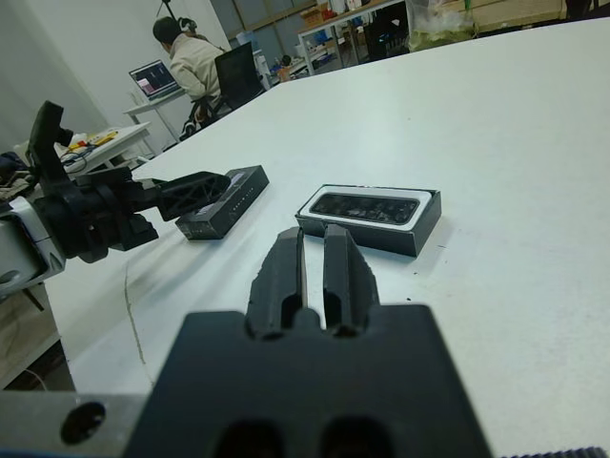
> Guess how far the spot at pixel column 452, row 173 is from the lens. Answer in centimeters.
24.8 cm
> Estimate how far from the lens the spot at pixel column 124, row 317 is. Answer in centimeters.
25.1 cm
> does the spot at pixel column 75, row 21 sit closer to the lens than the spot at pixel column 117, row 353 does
No
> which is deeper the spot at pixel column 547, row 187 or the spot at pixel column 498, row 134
The spot at pixel column 498, row 134
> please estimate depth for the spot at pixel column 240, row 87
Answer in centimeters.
208.9 cm
